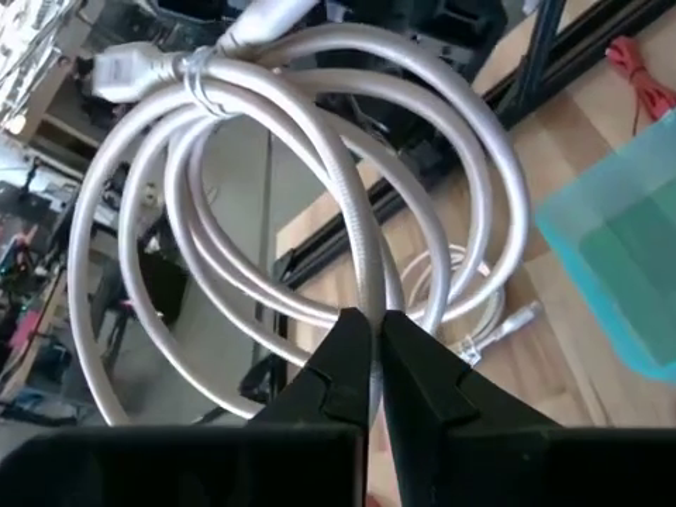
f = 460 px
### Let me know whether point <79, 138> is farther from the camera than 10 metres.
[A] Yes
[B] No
B

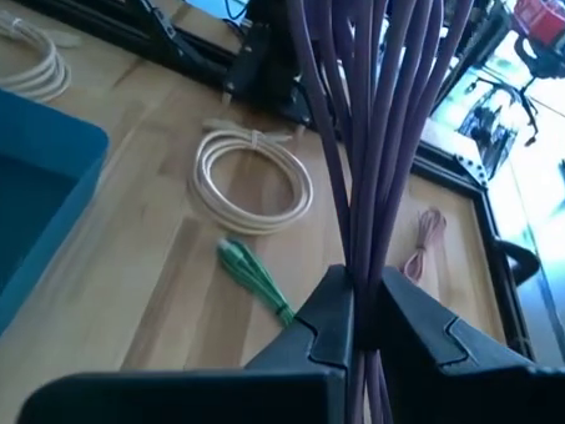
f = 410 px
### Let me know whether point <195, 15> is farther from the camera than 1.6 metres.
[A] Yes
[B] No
B

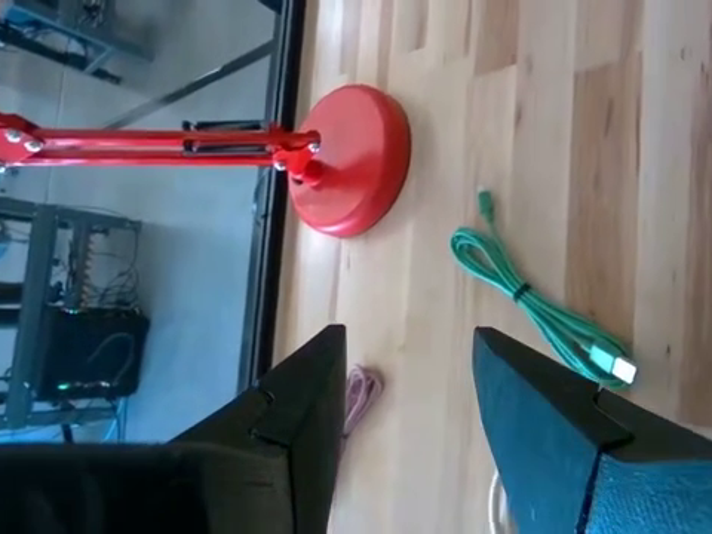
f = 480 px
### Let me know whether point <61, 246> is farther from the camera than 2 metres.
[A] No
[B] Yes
B

